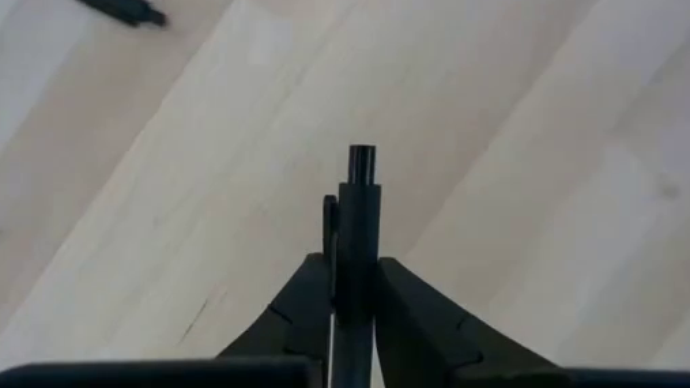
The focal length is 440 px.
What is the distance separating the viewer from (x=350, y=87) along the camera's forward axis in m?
0.21

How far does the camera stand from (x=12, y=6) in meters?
0.20

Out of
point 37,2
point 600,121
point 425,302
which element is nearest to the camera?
point 425,302

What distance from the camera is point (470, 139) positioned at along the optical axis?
0.729 ft

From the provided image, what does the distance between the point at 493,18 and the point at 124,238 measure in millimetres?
209

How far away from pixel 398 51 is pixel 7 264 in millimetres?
217

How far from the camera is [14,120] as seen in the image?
0.20 meters

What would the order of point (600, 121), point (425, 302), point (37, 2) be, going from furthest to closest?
point (600, 121), point (37, 2), point (425, 302)

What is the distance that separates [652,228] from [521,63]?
0.358ft

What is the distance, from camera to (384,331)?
89mm

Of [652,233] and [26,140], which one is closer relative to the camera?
[26,140]

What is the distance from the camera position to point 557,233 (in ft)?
0.75

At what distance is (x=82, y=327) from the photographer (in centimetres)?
20.8

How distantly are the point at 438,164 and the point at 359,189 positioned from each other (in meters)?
0.13

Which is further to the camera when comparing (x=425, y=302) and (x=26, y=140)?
(x=26, y=140)

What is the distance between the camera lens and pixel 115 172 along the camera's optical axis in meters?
0.21

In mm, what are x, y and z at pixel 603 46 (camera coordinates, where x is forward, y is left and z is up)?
(226, -128, 73)

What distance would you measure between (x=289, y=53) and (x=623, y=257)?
199 millimetres

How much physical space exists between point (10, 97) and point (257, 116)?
0.386ft

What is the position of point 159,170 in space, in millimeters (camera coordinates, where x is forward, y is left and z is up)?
(208, 90, 11)

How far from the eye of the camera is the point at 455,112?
8.68 inches

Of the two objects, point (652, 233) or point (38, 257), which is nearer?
point (38, 257)

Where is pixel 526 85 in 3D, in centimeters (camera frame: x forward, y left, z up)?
(22.3, -8.9, 5.4)
